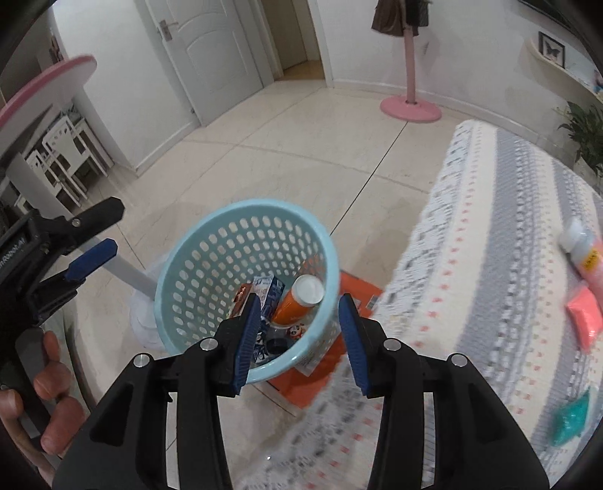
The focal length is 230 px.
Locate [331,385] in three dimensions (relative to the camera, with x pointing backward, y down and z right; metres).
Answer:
(-0.142, 0.098, 0.021)

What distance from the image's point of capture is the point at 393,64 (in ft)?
3.49

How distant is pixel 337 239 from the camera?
0.69 meters

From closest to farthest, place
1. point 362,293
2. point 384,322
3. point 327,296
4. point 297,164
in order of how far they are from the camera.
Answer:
point 384,322
point 327,296
point 362,293
point 297,164

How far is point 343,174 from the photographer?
2.791 ft

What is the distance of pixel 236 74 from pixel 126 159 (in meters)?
1.14

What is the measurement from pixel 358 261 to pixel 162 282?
19.27 inches

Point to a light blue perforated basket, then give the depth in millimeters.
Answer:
(196, 259), 369 millimeters

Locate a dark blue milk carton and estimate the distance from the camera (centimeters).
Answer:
(268, 298), 39.9 centimeters

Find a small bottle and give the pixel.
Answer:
[580,249]

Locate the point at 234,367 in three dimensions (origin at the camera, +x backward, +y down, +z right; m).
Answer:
(-0.068, 0.041, -0.023)

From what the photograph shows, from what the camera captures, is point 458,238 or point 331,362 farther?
point 331,362

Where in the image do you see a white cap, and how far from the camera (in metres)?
(302, 298), 0.352 metres

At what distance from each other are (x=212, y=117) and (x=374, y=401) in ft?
6.53

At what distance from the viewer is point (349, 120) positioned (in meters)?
1.10

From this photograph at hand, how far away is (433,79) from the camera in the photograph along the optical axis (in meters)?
0.98

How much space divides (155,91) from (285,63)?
164.8 cm

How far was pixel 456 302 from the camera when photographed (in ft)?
0.48

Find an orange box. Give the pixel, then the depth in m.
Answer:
(320, 377), 0.426 m

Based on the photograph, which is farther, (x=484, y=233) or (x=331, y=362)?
(x=331, y=362)

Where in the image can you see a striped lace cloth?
(490,264)

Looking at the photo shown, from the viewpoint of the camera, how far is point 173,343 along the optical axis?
248mm

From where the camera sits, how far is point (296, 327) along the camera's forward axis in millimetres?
400
